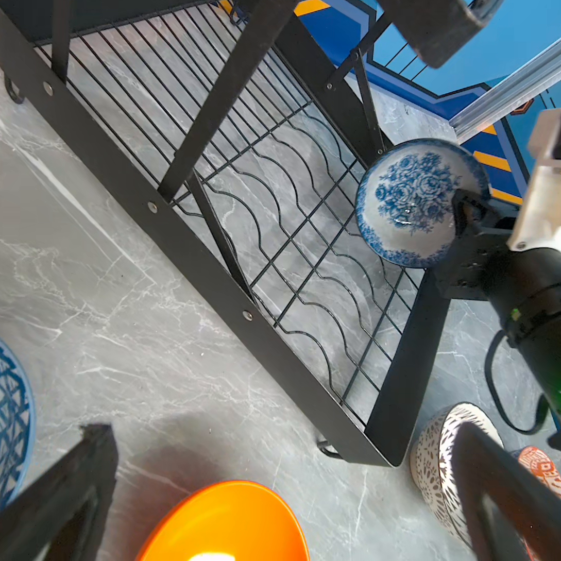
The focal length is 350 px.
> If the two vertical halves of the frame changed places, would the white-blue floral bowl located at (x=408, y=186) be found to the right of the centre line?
no
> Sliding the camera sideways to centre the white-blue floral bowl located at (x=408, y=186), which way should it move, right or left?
right
